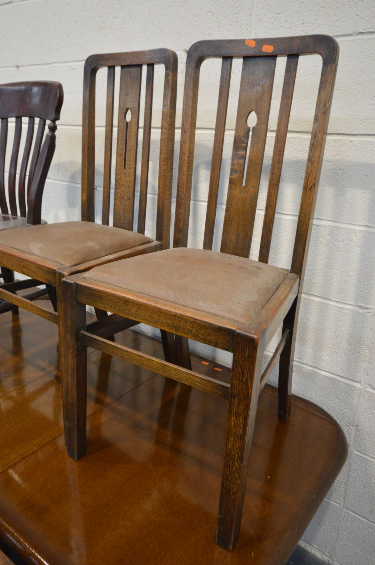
Q1. Compared to 0.03 m, is the chair leg at (238, 437) wider? True or false?
A1. True.

Q2. Longest side of the curved chair back rest at (260, 105) — how long (metres)?
A2. It comes to about 0.498 m.

Q3. how big is the keyhole shaped cutout at (251, 125) lengthwise
In metres, please.
A3. I'd say 0.192 m.

Q4. How long is the chair leg at (238, 437), measured along its longest visible side (metres)?
A4. close to 0.374 m

Q5. Estimate the actual length of the upholstered seat cushion at (197, 279). In metres, please.
A5. 0.377 m or so.

Q6. What's the distance to the chair leg at (238, 437) from the camera position (metres)?
A6. About 0.915 m.

Q7. Edge to edge, how wide is the oak chair at (213, 277) (metres)?
A7. About 0.486 m across.

